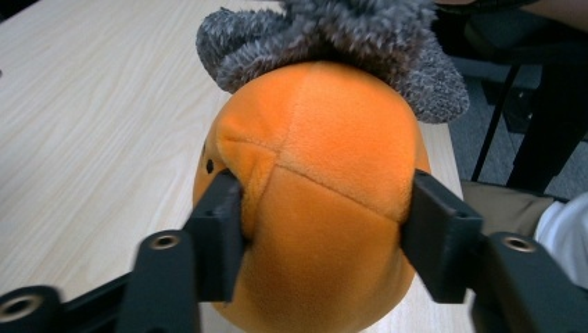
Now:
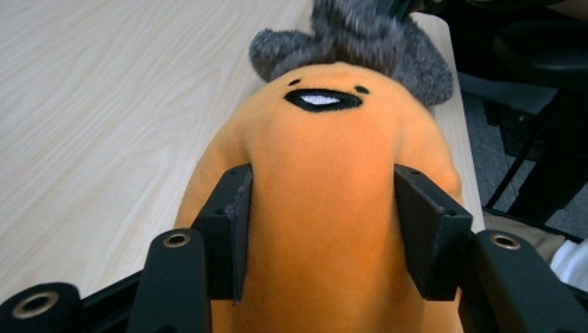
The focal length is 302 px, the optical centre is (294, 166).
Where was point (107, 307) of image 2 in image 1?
on the gripper
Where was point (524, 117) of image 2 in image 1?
[524, 93]
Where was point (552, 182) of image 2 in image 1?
[542, 151]
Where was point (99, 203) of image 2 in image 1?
[131, 205]
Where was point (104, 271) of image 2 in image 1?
hidden
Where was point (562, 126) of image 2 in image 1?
[543, 98]
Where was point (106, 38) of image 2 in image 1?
[117, 65]
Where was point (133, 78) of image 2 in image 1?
[146, 98]
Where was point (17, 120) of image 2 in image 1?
[54, 144]
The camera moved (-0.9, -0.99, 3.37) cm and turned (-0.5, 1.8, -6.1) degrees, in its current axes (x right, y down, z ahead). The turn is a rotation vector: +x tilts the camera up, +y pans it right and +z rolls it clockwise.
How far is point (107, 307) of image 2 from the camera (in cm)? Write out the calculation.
In image 1: it moves with the camera, so can't triangulate
Depth ≈ 6.0 cm
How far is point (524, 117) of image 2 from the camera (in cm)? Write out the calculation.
In image 1: (524, 93)
Lens distortion: small
Corrected for the turn = (524, 93) rotated by (0.5, -1.8, 6.1) degrees = (516, 116)
Shift in x = 516 − 524 = -8 px, too small to triangulate
Depth ≈ 130.0 cm
